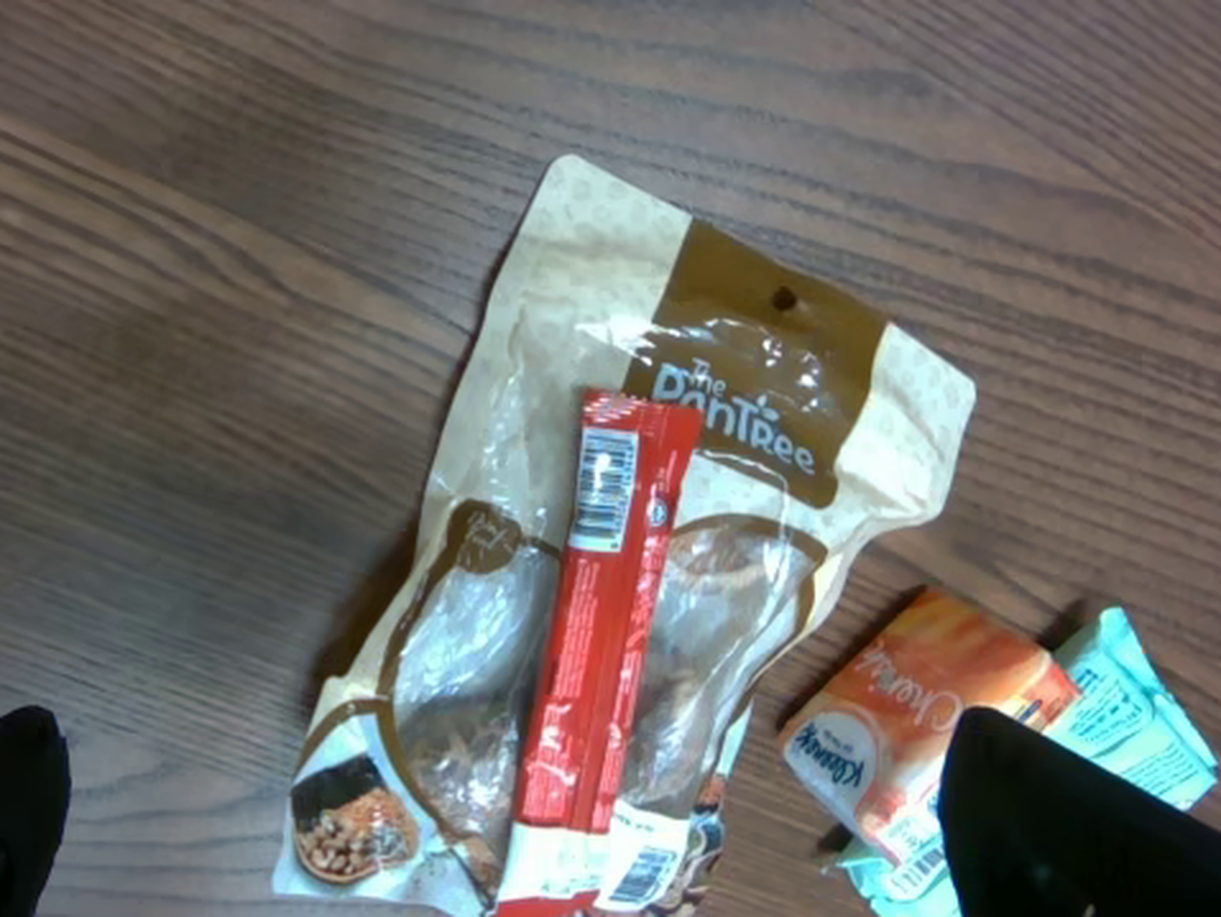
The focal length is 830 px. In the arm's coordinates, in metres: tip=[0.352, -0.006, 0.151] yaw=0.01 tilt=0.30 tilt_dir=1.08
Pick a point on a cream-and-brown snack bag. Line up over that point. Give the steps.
Cream-and-brown snack bag: pixel (644, 307)
Where the gripper would land: (411, 471)
Offset right in the image ≈ 0.063 m
Offset up in the image ≈ 0.049 m
Image right, in the arm's axes = (cos(yaw), sin(yaw)) = (cos(0.01), sin(0.01)) = (1.000, 0.010)
Image up, in the arm's axes = (-sin(yaw), cos(yaw)) = (-0.010, 1.000)
Move = offset right × image right + offset up × image up = 0.063 × (1.000, 0.010) + 0.049 × (-0.010, 1.000) = (0.063, 0.050) m
New position = tip + move = (0.352, -0.006) + (0.063, 0.050) = (0.415, 0.044) m
Length of the move = √(0.063² + 0.050²) = 0.080 m
Already lined up (within 0.02 m)? 0.080 ≥ 0.02, so no
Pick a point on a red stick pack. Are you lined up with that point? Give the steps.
Red stick pack: pixel (637, 443)
Where the gripper would land: (411, 471)
Offset right in the image ≈ 0.058 m
Offset up in the image ≈ 0.013 m
Image right, in the arm's axes = (cos(yaw), sin(yaw)) = (cos(0.01), sin(0.01)) = (1.000, 0.010)
Image up, in the arm's axes = (-sin(yaw), cos(yaw)) = (-0.010, 1.000)
Move = offset right × image right + offset up × image up = 0.058 × (1.000, 0.010) + 0.013 × (-0.010, 1.000) = (0.058, 0.014) m
New position = tip + move = (0.352, -0.006) + (0.058, 0.014) = (0.410, 0.008) m
Length of the move = √(0.058² + 0.014²) = 0.060 m
Lined up (within 0.02 m)? 0.060 ≥ 0.02, so no
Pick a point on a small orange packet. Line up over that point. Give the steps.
Small orange packet: pixel (943, 662)
Where the gripper would land: (411, 471)
Offset right in the image ≈ 0.158 m
Offset up in the image ≈ -0.056 m
Image right, in the arm's axes = (cos(yaw), sin(yaw)) = (cos(0.01), sin(0.01)) = (1.000, 0.010)
Image up, in the arm's axes = (-sin(yaw), cos(yaw)) = (-0.010, 1.000)
Move = offset right × image right + offset up × image up = 0.158 × (1.000, 0.010) + (-0.056) × (-0.010, 1.000) = (0.159, -0.054) m
New position = tip + move = (0.352, -0.006) + (0.159, -0.054) = (0.511, -0.060) m
Length of the move = √(0.159² + (-0.054)²) = 0.168 m
Already lined up (within 0.02 m)? 0.168 ≥ 0.02, so no
